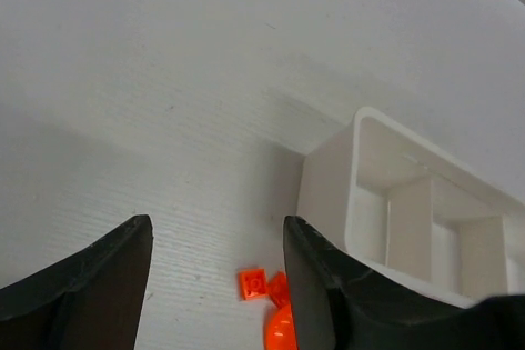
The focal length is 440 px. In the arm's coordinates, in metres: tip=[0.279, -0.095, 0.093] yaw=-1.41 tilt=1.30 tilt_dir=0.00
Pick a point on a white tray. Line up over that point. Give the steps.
White tray: at (394, 201)
Spot straight below the gripper: (141, 266)
Gap right in the image ≈ 0.184 m
Gap up in the image ≈ 0.060 m
Image right, in the arm's axes = (cos(yaw), sin(yaw)) = (cos(-1.41), sin(-1.41)) = (0.160, -0.987)
Image up, in the arm's axes = (-sin(yaw), cos(yaw)) = (0.987, 0.160)
Move = gap right × image right + gap up × image up = 0.184 × (0.160, -0.987) + 0.060 × (0.987, 0.160) = (0.089, -0.172) m
Goal = tip + move = (0.279, -0.095) + (0.089, -0.172) = (0.368, -0.267) m
Length of the move = √(0.089² + (-0.172)²) = 0.194 m
Lined up already (within 0.02 m)? 0.194 ≥ 0.02, so no
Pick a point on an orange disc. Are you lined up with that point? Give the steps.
Orange disc: at (280, 337)
Spot straight below the gripper: (141, 266)
Gap right in the image ≈ 0.083 m
Gap up in the image ≈ -0.035 m
Image right, in the arm's axes = (cos(yaw), sin(yaw)) = (cos(-1.41), sin(-1.41)) = (0.160, -0.987)
Image up, in the arm's axes = (-sin(yaw), cos(yaw)) = (0.987, 0.160)
Move = gap right × image right + gap up × image up = 0.083 × (0.160, -0.987) + (-0.035) × (0.987, 0.160) = (-0.021, -0.088) m
Goal = tip + move = (0.279, -0.095) + (-0.021, -0.088) = (0.258, -0.183) m
Length of the move = √((-0.021)² + (-0.088)²) = 0.090 m
Lined up (within 0.02 m)? 0.090 ≥ 0.02, so no
